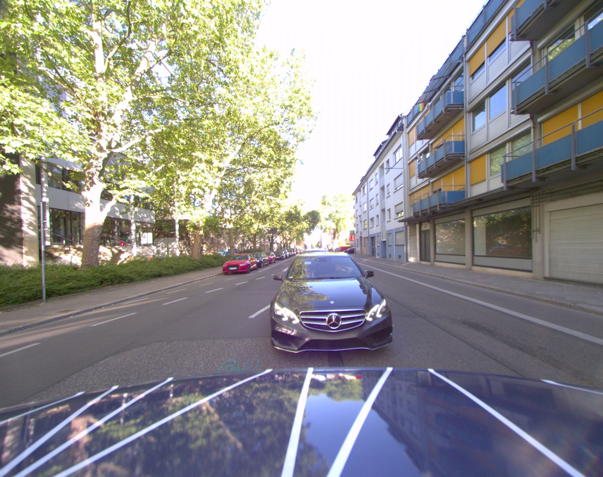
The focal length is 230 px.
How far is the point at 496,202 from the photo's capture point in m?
10.5

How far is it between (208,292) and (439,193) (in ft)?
51.3

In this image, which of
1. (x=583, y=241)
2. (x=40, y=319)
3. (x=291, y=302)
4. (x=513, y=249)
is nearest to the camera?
(x=291, y=302)

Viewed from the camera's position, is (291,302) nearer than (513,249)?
Yes

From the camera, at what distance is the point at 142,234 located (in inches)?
1249

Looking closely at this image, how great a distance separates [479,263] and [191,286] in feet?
49.9

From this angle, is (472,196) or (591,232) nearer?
(591,232)

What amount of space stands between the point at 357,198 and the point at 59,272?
4362cm

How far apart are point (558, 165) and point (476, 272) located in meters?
6.97

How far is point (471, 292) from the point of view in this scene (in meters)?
8.15

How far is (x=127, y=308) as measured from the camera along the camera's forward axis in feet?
25.9

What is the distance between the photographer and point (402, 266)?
712 inches

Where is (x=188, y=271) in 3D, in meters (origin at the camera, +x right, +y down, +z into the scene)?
(-7.78, 2.34, 16.56)

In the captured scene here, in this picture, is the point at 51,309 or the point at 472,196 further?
the point at 472,196

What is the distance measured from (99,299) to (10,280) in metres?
2.38

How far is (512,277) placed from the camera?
32.1 feet

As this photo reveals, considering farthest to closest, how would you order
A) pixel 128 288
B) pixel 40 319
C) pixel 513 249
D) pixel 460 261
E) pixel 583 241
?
1. pixel 513 249
2. pixel 460 261
3. pixel 128 288
4. pixel 583 241
5. pixel 40 319

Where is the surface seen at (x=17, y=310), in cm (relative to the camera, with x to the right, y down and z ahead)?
(-828, 213, 711)

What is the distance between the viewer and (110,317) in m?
6.75

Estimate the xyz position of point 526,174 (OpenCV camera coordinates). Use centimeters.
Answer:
(767, -215, 773)

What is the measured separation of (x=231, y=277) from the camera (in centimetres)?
1561

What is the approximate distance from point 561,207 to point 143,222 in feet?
122

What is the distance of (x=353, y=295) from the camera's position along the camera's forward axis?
3.73m
